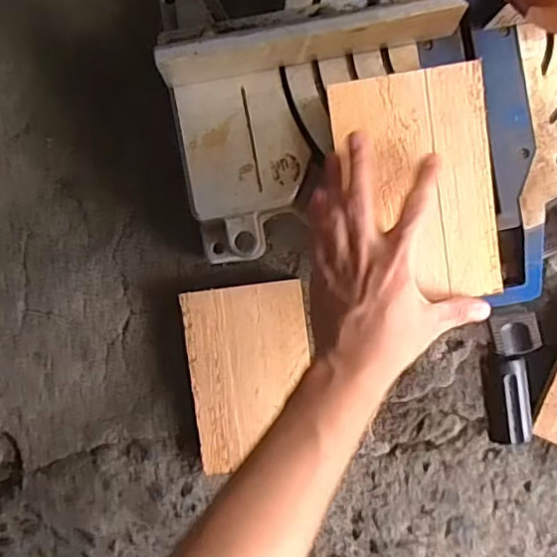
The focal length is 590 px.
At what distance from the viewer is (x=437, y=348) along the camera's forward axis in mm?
567

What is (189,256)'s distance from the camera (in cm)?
56.3

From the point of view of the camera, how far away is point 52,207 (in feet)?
1.852

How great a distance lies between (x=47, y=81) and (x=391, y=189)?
34.3cm

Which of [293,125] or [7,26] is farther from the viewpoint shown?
[7,26]

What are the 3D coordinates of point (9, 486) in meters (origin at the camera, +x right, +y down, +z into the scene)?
(-0.268, 0.207, 0.588)

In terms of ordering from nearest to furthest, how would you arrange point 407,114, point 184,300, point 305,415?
point 305,415, point 407,114, point 184,300

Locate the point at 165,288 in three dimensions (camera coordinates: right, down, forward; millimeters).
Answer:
(-107, 10, 562)

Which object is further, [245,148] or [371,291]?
[245,148]

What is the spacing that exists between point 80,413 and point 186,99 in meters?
0.317

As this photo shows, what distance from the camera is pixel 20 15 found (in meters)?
0.550

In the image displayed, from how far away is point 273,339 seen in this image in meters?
0.550

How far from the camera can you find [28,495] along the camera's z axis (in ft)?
1.915

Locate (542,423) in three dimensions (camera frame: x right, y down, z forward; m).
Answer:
(0.243, 0.133, 0.543)

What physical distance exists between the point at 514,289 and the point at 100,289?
0.372 meters

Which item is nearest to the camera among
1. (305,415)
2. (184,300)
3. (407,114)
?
(305,415)

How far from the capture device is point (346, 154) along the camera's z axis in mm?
431

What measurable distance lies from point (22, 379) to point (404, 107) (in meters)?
0.432

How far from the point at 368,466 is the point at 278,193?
11.18 inches

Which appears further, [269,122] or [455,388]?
[455,388]

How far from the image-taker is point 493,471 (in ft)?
1.861

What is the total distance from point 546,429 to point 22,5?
625 mm

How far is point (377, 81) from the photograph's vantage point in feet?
1.444
